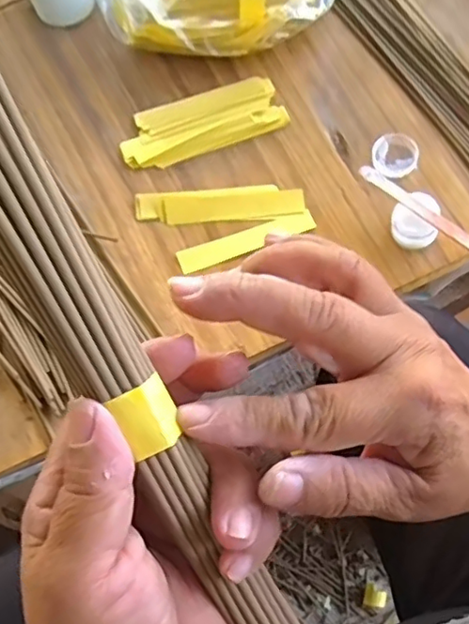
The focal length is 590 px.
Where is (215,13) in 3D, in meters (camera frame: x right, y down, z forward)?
(-0.008, -0.237, 0.552)

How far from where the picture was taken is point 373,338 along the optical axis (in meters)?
0.192

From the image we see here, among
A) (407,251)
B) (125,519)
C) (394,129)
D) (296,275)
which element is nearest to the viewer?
(125,519)

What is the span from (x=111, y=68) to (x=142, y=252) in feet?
0.649

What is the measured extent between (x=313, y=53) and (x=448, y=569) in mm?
460

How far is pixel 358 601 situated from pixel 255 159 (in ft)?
1.832

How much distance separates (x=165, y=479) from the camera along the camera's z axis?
0.184 meters

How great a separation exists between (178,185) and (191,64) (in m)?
0.129

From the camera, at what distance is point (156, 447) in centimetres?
18.1

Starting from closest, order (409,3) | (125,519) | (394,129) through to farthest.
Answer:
(125,519), (394,129), (409,3)

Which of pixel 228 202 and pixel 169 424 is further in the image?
pixel 228 202

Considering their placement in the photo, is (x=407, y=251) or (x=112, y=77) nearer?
(x=407, y=251)

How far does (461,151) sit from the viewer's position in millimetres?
501

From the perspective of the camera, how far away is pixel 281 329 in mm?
191

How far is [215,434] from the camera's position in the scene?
18.4 centimetres

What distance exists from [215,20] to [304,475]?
470mm

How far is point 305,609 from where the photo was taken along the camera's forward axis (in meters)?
0.724

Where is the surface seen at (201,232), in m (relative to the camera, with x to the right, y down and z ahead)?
(-0.022, -0.059, 0.509)

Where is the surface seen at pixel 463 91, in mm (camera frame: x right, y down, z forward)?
(199, -185, 524)

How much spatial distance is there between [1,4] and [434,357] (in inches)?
24.44

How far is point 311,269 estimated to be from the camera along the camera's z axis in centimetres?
20.6

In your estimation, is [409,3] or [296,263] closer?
[296,263]

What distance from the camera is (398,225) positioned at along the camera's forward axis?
461mm
